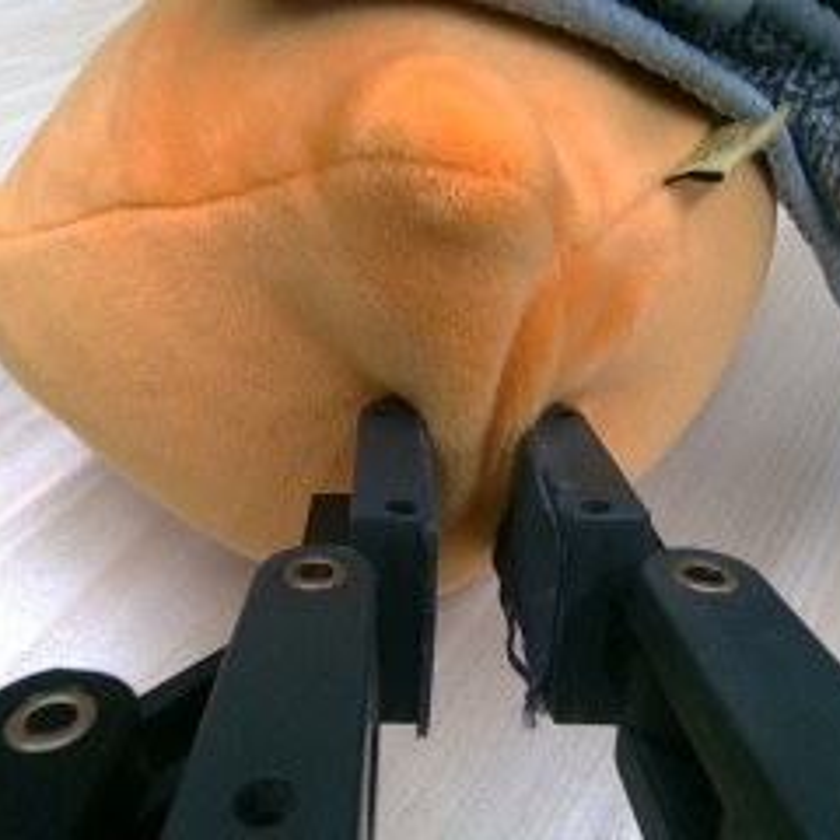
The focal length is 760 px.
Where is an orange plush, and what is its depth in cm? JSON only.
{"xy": [330, 211], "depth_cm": 9.8}
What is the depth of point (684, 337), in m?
0.103
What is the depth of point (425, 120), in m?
0.091
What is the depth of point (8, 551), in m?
0.153
